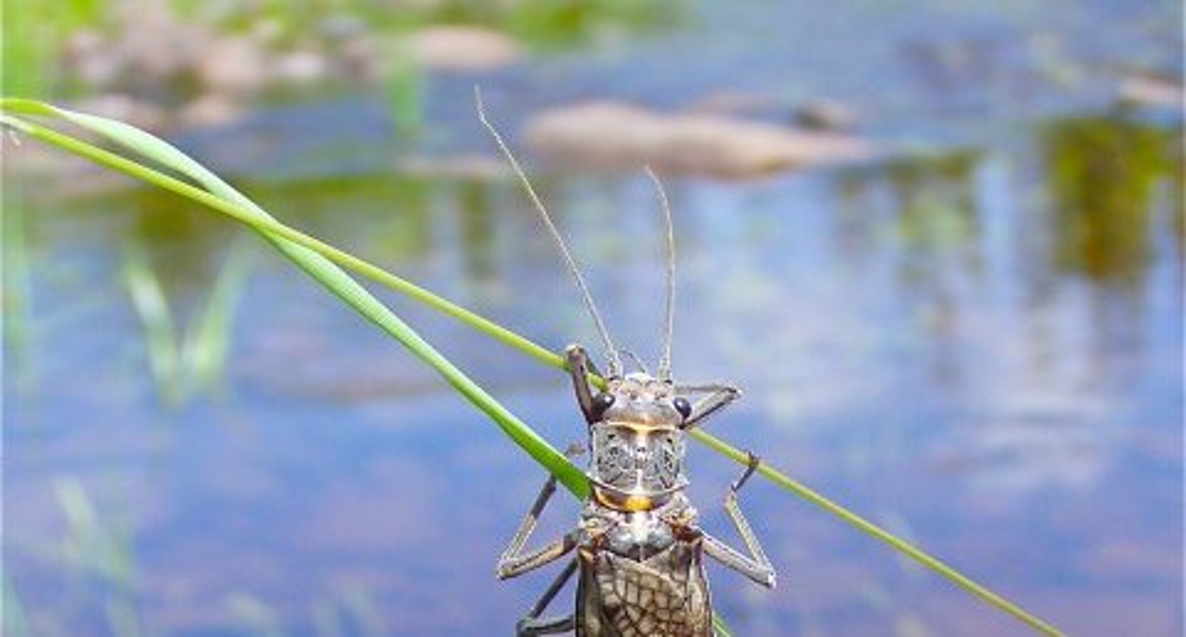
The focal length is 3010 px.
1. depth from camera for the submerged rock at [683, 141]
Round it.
About 4.8 m from the camera.
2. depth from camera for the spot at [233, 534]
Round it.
About 3.9 m from the camera.
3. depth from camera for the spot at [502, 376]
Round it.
About 4.1 m from the camera.
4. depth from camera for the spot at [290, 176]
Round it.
About 4.7 m from the camera.
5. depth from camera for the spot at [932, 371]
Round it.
About 4.2 m from the camera.
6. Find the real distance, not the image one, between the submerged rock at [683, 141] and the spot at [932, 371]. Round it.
Approximately 0.8 m.
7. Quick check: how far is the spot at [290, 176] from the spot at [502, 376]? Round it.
I'd say 0.8 m.
